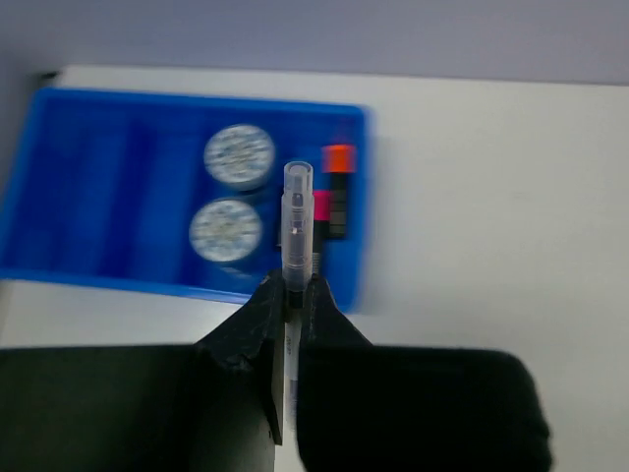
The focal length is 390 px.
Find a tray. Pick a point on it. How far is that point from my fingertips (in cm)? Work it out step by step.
Where the fingertips would meet: at (298, 282), depth ≈ 14.9 cm
Tray: at (98, 176), depth ≈ 43.5 cm
Ahead = object depth − fingertip depth = 43.5 − 14.9 = 28.6 cm
Right of the fingertips ≈ -23.9 cm
Down from the fingertips ≈ -8.8 cm
Total distance = √(ahead² + right² + down²) = √(28.6² + (-23.9)² + (-8.8)²) = 38.3 cm
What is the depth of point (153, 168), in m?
0.44
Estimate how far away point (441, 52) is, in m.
0.42
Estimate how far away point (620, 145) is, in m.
0.41
